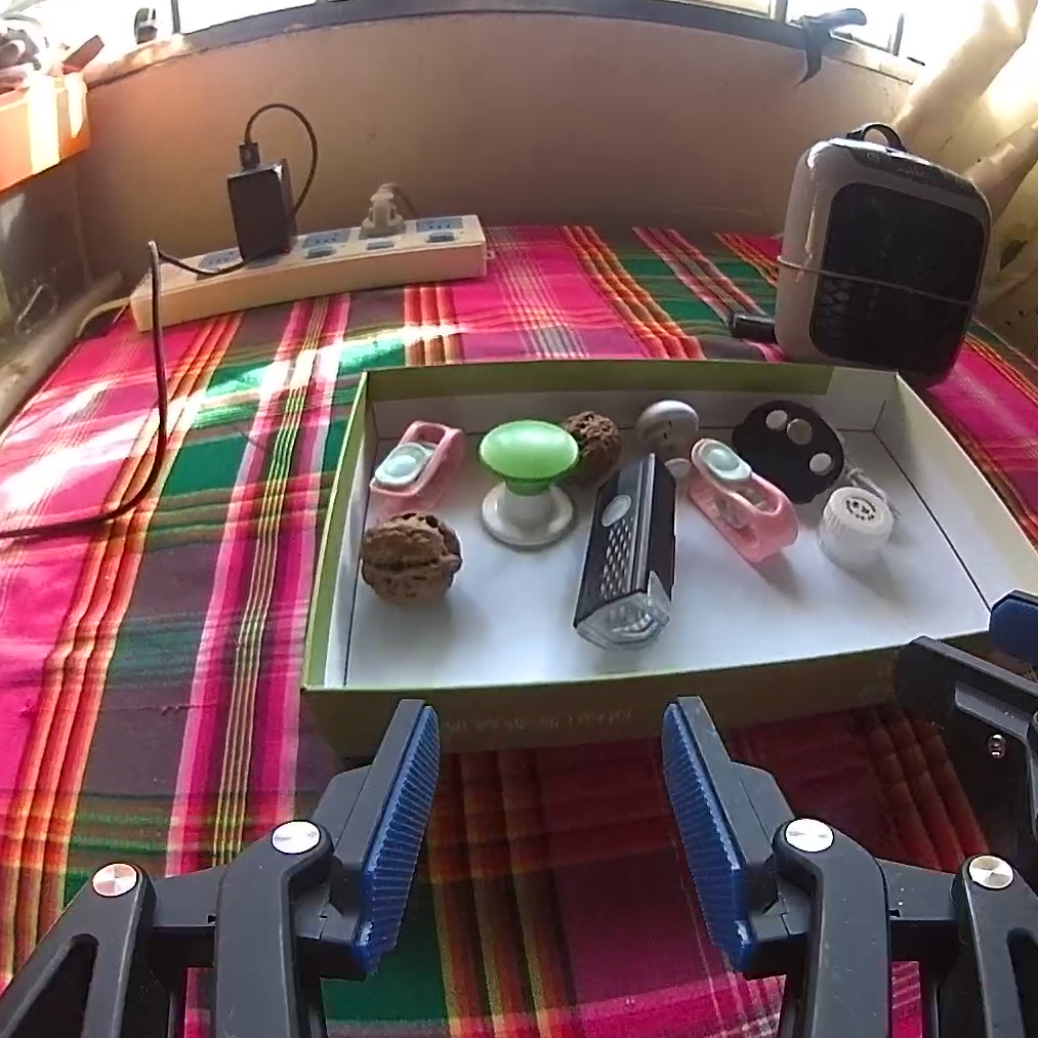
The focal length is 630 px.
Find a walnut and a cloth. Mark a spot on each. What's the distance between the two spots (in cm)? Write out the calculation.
Walnut: pixel (408, 557), depth ≈ 18.5 cm
Cloth: pixel (73, 706), depth ≈ 16.5 cm
Difference in the image plane ≈ 12.9 cm
Depth difference = 18.5 − 16.5 = 2.0 cm
Distance = √(difference in the image plane² + depth difference²) = √(12.9² + 2.0²) = 13.1 cm
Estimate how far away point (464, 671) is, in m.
0.184
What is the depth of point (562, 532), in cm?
22.4
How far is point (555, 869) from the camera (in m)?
0.146
